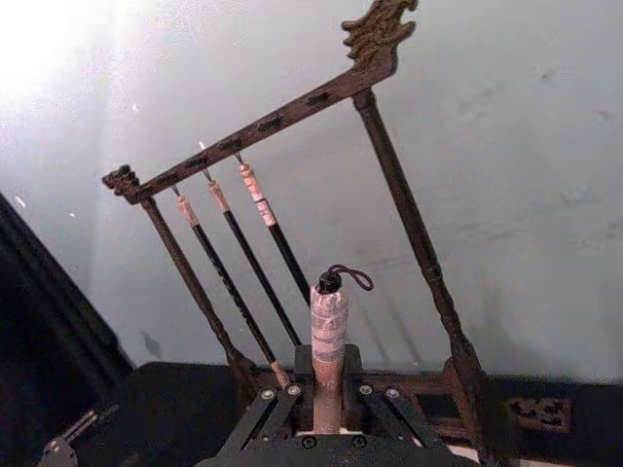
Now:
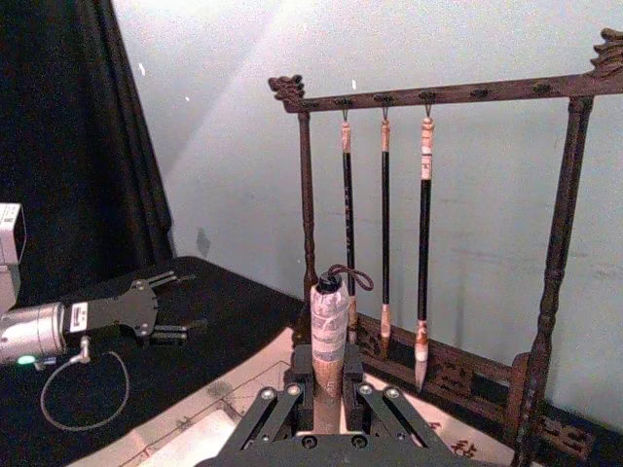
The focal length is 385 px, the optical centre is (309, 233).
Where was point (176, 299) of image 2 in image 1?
[137, 420]
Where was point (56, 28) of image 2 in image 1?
out of view
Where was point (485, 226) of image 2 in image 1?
[378, 232]
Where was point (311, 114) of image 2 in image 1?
[182, 186]
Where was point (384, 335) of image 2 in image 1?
hidden
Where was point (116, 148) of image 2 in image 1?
[25, 288]
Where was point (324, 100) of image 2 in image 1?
[154, 182]
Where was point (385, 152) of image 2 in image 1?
[227, 211]
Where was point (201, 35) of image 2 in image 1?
[55, 150]
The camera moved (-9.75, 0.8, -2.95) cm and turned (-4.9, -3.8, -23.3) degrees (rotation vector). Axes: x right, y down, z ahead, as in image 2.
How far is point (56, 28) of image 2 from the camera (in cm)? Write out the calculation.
In image 1: out of view, so can't triangulate
Depth by eye ≈ 84.1 cm
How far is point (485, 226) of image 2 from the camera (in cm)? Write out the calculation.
In image 1: (378, 232)
Lens distortion: small
Without the rotation = (378, 232) rotated by (4.9, 3.8, 23.3) degrees = (405, 233)
Shift in x = 405 − 485 = -80 px
Pixels from centre = 405 − 309 = 96 px
Depth = (focal length × move right − pixels from centre × move ahead) / shift = (385 × (-9.75) − 96 × (-2.95)) / (-80) = (-3753.75 − (-283.2)) / (-80) = -3470.55 / (-80) = 43.4 cm
